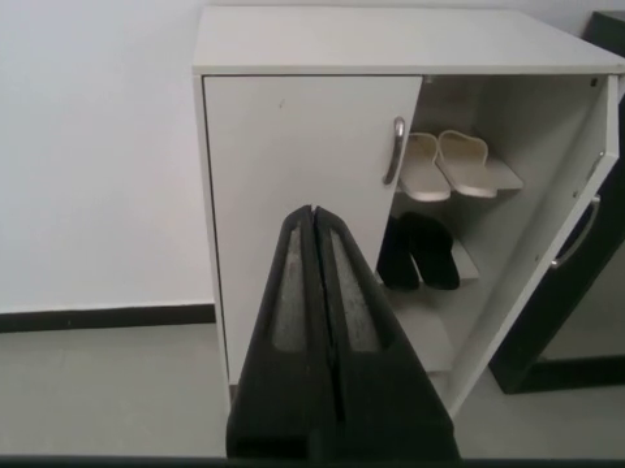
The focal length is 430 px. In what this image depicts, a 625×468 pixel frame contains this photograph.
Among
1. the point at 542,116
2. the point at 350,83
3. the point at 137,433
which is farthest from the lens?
the point at 137,433

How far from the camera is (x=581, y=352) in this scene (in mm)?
1082

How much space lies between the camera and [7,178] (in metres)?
0.815

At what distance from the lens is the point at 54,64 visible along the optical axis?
27.46 inches

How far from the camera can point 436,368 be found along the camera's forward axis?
0.999 m

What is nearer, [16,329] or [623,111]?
[623,111]

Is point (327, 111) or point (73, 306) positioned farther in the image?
point (73, 306)

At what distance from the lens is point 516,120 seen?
30.77 inches

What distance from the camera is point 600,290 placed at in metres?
0.883

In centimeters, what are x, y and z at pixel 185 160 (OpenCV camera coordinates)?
(-26.5, -15.3, 85.6)

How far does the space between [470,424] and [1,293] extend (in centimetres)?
123.5

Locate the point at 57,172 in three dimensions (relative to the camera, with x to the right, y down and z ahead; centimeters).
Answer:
(-52.5, -12.8, 82.4)

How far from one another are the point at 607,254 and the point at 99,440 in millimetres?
1130

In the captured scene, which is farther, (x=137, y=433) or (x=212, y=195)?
(x=137, y=433)

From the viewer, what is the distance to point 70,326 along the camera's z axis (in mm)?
1107

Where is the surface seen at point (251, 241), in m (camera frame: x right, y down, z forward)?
(-0.092, 0.011, 0.623)

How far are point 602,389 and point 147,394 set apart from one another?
47.89 inches

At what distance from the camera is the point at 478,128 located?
90.3 centimetres

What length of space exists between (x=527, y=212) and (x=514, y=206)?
0.041 m

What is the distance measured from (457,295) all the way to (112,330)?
3.005 ft

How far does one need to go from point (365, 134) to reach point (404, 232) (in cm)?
44.7

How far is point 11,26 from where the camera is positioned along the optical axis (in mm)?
650

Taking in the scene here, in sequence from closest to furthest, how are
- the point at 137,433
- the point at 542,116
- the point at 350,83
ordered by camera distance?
the point at 350,83 → the point at 542,116 → the point at 137,433
